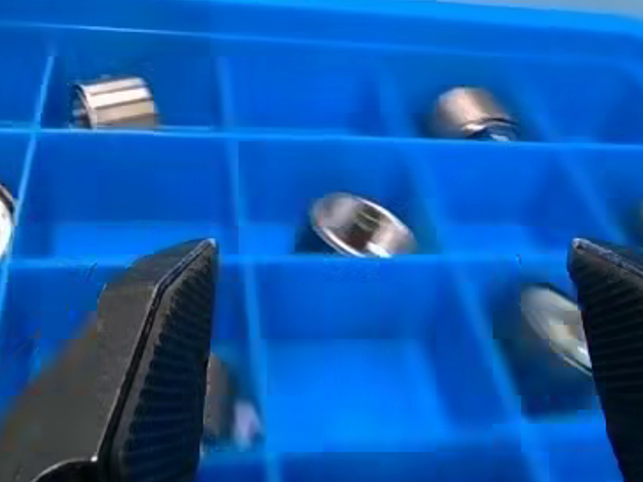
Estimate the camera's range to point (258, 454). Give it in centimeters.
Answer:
13.3 centimeters
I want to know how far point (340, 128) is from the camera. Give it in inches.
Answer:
9.5 inches
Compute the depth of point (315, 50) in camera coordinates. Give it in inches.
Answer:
8.9 inches
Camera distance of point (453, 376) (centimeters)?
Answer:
17.7 centimeters
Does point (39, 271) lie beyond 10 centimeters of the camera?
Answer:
yes
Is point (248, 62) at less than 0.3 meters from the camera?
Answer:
yes
